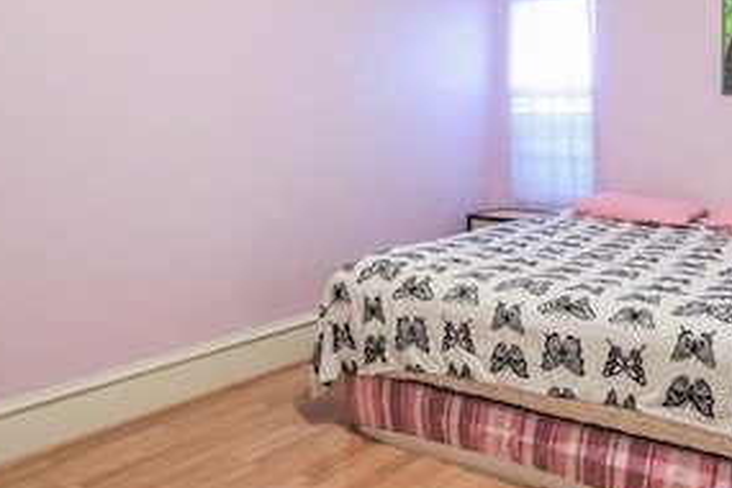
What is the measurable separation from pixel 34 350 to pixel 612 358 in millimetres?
2029

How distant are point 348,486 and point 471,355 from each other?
57 centimetres

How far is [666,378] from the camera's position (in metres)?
2.17

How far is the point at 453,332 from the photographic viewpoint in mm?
2674

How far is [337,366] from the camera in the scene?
9.98 feet

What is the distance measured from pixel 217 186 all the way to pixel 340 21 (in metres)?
1.04

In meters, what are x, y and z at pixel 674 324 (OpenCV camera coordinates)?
(0.92, 0.25, 2.19)

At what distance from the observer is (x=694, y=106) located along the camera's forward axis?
3821 mm

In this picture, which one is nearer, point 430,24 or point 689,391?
point 689,391

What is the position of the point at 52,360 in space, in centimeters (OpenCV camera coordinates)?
(-107, 39, 313)

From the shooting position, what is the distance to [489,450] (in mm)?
2662

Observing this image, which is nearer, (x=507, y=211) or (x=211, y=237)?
(x=211, y=237)

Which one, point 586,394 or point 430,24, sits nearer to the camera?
point 586,394

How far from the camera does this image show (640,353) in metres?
2.22

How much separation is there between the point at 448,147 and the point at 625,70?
1.15 m

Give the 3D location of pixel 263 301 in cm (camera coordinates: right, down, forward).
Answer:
(-43, 24, 378)

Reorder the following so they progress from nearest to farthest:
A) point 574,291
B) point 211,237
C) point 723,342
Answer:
point 723,342
point 574,291
point 211,237

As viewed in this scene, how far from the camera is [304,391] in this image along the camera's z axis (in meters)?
3.57

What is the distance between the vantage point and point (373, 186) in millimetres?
4157

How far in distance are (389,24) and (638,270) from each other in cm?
206

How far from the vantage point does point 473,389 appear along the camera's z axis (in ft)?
8.71

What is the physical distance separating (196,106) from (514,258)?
148 centimetres

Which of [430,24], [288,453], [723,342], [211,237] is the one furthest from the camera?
[430,24]
